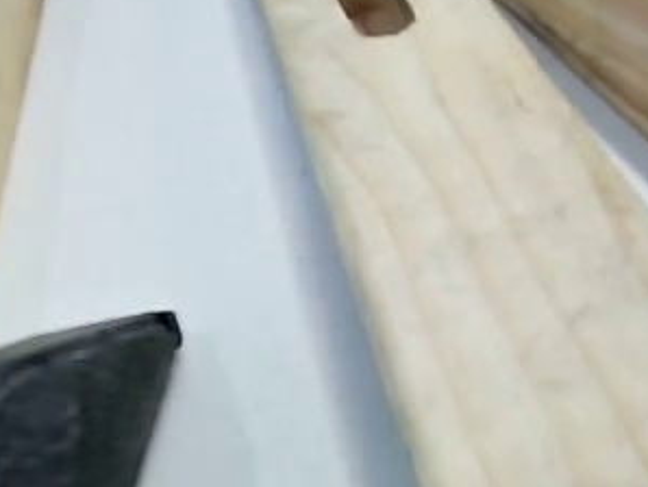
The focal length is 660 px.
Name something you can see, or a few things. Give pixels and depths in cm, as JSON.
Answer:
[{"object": "board", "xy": [507, 309], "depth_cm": 6.9}]

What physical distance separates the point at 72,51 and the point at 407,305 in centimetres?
12.1

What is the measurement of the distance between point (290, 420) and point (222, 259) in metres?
0.03

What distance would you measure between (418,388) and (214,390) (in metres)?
0.04

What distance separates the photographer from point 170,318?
0.10 metres

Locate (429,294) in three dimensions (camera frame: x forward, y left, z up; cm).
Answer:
(7.2, -1.2, -0.6)

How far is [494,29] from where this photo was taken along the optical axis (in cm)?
10.2

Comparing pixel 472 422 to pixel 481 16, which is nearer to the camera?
pixel 472 422

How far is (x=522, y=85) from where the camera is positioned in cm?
9.3

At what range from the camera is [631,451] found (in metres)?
0.06

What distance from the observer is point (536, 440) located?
59mm

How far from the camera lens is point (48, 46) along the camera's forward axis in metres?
0.17

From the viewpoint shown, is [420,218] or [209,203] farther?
[209,203]

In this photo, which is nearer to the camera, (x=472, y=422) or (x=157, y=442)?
(x=472, y=422)

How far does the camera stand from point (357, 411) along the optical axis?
0.09 metres

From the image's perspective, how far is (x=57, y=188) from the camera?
131mm

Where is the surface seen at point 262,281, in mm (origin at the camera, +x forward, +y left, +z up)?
(108, 10, -6)

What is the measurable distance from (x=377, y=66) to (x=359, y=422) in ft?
0.17
